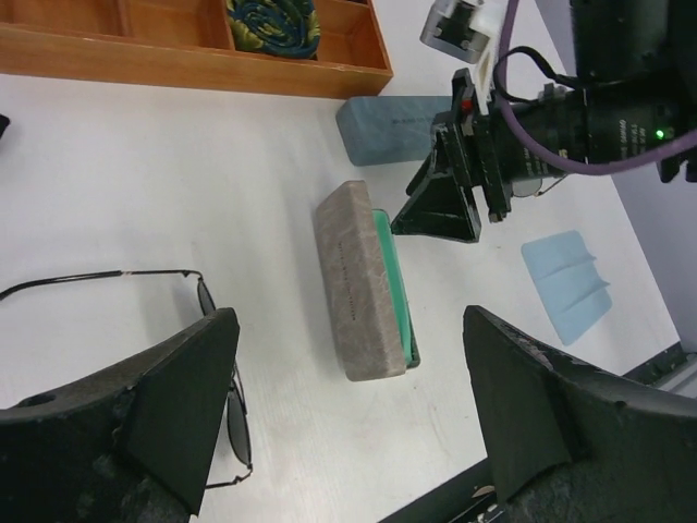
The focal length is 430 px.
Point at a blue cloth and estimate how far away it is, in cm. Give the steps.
Position in the image: (572, 289)
Opposite edges: (547, 238), (591, 326)
Span in the image = √((591 - 547)² + (326 - 238)²) = 98 px
Real span ≈ 13.0 cm
Depth = focal length × real span / span in the image = 430 × 13.0 / 98 = 57.0 cm
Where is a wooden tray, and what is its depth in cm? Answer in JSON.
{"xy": [156, 43], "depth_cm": 33.9}
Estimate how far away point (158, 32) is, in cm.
39.1
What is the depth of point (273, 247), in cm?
38.5
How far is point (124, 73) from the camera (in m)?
0.35
